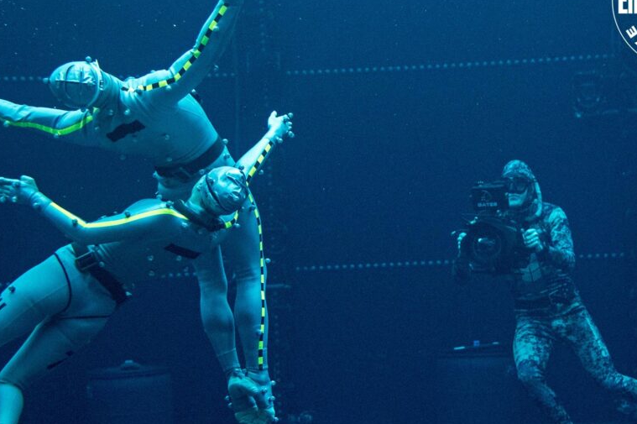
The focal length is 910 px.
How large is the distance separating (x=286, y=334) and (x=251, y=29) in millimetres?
1939

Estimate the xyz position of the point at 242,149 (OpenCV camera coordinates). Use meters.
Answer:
(-0.49, -0.40, 5.87)

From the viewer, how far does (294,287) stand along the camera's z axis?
587cm

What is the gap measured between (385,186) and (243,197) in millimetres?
2655

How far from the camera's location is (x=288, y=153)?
5.95 meters

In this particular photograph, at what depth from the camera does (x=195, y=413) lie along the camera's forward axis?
5.89 meters

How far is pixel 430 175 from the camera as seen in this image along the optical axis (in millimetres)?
5942

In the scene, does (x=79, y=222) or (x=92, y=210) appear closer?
(x=79, y=222)

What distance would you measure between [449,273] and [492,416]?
1.03m

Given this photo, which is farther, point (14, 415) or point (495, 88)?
point (495, 88)

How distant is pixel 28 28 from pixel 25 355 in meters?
2.93

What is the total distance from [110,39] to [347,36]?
1511 millimetres

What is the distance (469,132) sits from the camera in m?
5.93

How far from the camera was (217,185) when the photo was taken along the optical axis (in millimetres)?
3353

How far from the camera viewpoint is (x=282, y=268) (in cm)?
579

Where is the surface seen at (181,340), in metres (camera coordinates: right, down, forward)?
(-0.88, 0.82, 5.85)

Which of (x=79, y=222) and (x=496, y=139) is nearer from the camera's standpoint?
(x=79, y=222)

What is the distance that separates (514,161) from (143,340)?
2574mm

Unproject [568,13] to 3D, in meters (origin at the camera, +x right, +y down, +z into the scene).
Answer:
(1.61, -1.28, 5.87)

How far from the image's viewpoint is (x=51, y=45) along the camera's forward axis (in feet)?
18.9

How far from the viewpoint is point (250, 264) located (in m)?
3.74
